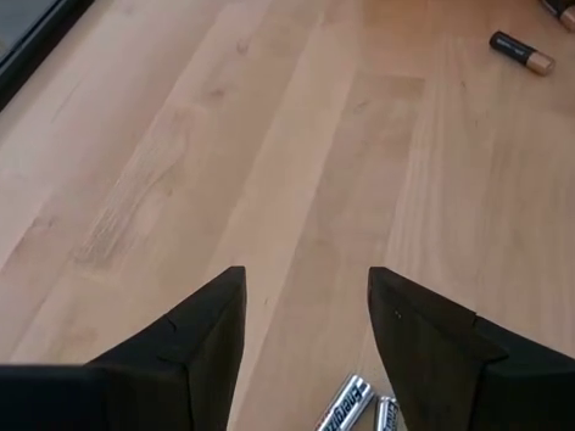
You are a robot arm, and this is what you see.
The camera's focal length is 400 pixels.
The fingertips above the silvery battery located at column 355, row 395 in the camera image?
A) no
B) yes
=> B) yes
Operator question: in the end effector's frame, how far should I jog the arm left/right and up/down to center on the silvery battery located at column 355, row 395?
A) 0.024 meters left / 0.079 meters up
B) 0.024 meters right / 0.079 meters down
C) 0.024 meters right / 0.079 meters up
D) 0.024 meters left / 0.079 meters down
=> B) 0.024 meters right / 0.079 meters down
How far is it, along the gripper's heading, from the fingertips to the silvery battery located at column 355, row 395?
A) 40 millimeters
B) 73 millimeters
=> A) 40 millimeters
